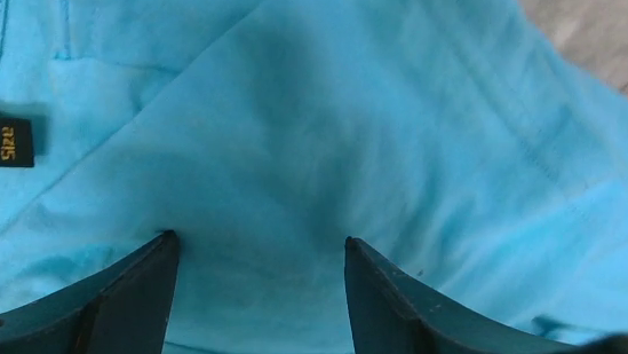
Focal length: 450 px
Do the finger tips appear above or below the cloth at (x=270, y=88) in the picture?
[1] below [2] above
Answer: [1] below
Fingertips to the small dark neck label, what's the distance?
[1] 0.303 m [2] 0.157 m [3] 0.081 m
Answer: [3] 0.081 m
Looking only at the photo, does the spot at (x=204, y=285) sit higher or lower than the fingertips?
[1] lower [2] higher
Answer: [1] lower
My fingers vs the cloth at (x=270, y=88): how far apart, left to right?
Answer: Right: 0.004 m
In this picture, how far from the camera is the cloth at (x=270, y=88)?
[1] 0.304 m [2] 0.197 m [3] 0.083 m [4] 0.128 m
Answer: [4] 0.128 m
